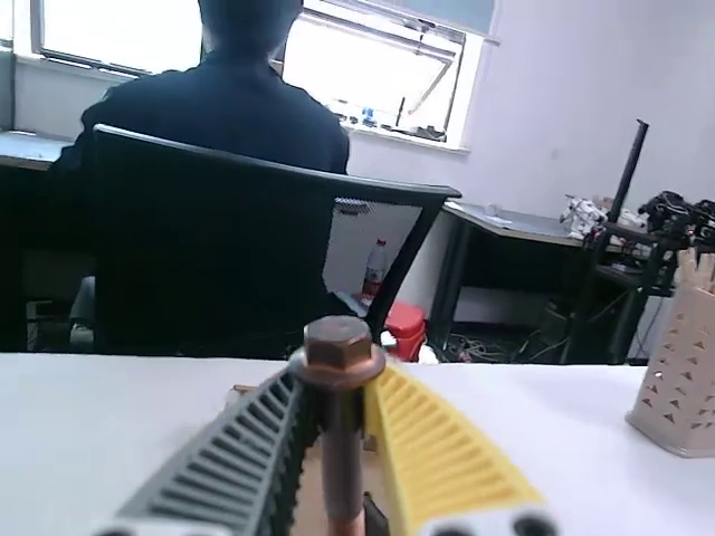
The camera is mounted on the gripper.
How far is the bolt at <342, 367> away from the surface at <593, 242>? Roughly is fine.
75 inches.
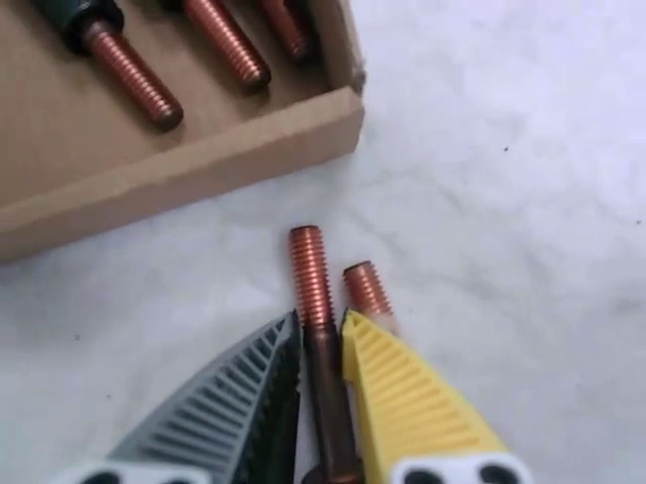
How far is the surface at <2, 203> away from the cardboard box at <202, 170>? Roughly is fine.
3 inches.
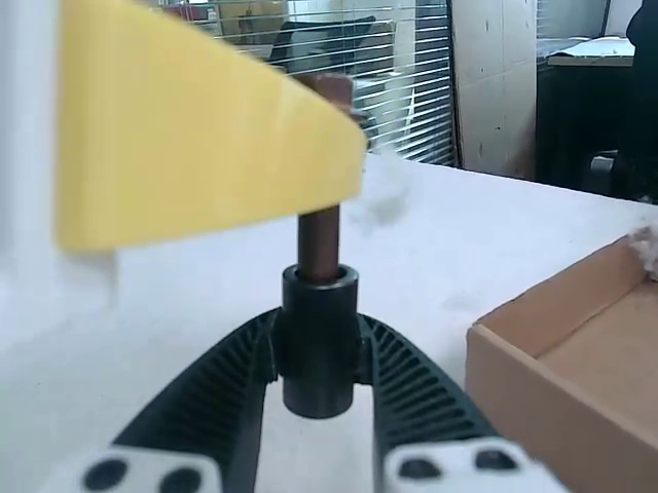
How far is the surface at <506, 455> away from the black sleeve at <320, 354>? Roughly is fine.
2 inches.
